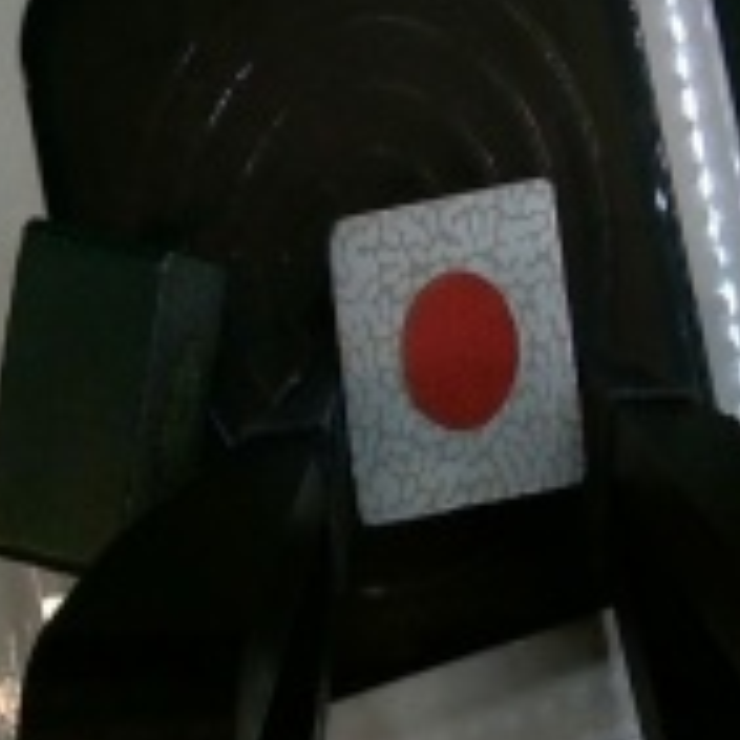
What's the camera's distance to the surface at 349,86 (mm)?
157 mm.
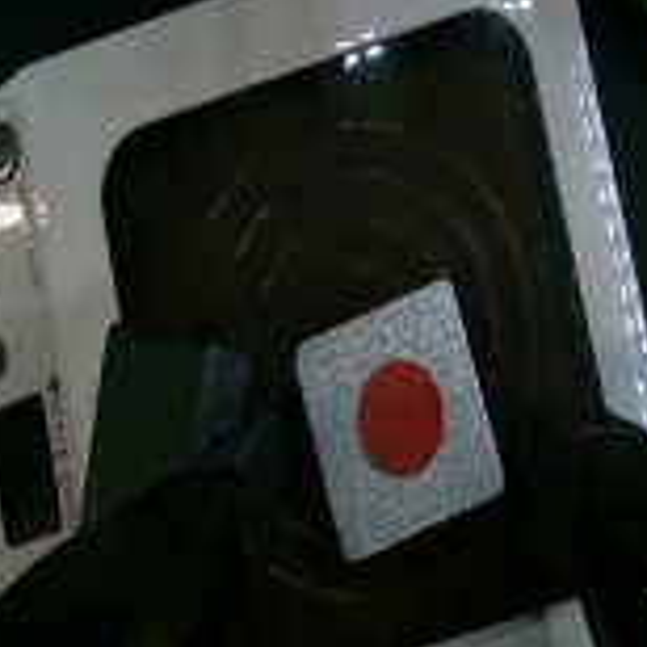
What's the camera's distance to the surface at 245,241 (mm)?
175 mm.
